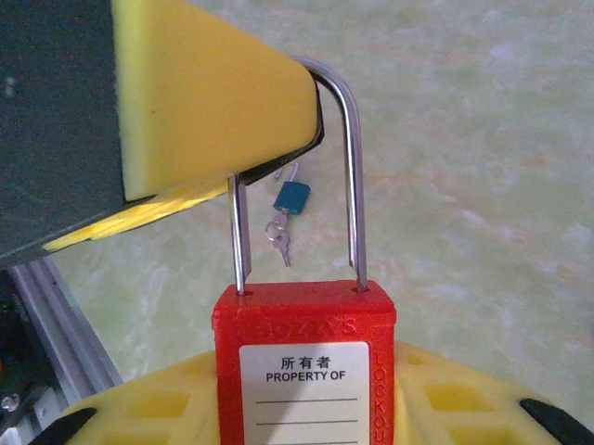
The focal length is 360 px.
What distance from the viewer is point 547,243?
217mm

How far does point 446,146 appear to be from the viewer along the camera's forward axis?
27.0cm

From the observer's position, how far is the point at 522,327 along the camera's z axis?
0.666 feet

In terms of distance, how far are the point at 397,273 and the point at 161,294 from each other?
0.657ft

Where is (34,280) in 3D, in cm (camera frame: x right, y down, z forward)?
(-28.5, 6.2, 38.5)

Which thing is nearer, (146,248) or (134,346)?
(134,346)

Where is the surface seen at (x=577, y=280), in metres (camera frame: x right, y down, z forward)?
(0.158, 0.033, 0.203)

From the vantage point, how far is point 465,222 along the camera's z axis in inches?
9.47

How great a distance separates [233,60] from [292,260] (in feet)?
0.73

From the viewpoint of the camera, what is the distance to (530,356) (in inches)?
7.72

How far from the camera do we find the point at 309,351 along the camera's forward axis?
2.92 inches

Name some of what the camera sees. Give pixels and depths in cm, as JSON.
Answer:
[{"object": "red padlock", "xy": [306, 366], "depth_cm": 7.4}, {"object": "blue padlock", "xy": [291, 197], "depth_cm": 29.3}, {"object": "steel shackle", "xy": [351, 167], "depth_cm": 8.0}]

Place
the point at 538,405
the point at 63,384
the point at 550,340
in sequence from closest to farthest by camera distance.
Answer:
1. the point at 538,405
2. the point at 550,340
3. the point at 63,384

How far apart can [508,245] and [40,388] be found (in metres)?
0.39

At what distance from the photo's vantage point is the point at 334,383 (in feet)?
0.24

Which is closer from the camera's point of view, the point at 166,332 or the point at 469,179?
the point at 469,179

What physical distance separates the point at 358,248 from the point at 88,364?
0.33 m

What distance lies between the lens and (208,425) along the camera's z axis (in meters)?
0.07
